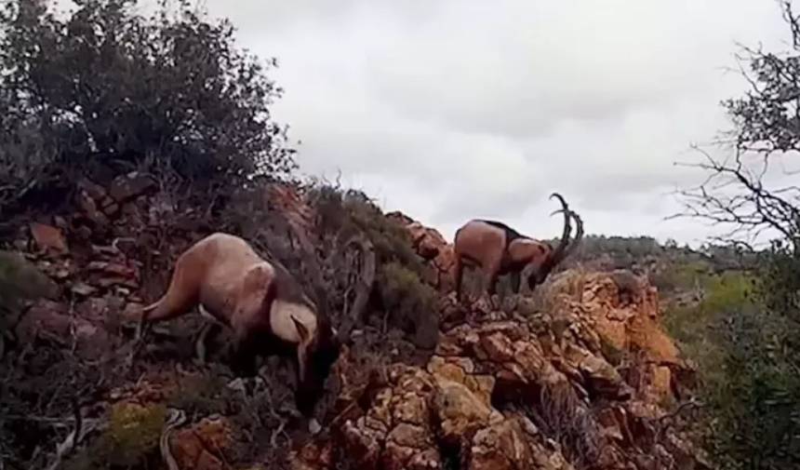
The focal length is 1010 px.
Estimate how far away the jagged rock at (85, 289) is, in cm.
1083.6
